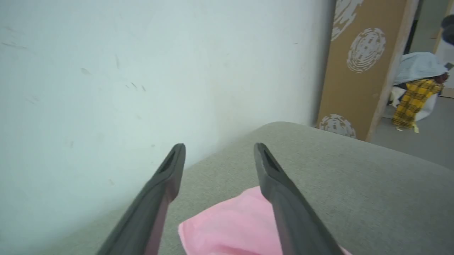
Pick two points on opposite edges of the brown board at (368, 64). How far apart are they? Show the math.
Real size ~ 28.5 cm
Opposite edges: (328, 54), (395, 71)
Size in pixels = sqrt((395 - 328)**2 + (71 - 54)**2) = 69 px
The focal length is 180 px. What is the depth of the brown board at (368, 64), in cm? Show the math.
Distance = focal length * real size / size in pixels = 180 * 28.5 / 69 = 74.3 cm
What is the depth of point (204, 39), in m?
0.47
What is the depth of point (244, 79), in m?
0.62
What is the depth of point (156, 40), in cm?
40.0
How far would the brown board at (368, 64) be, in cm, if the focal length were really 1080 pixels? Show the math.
Distance = focal length * real size / size in pixels = 1080 * 28.5 / 69 = 446.1 cm
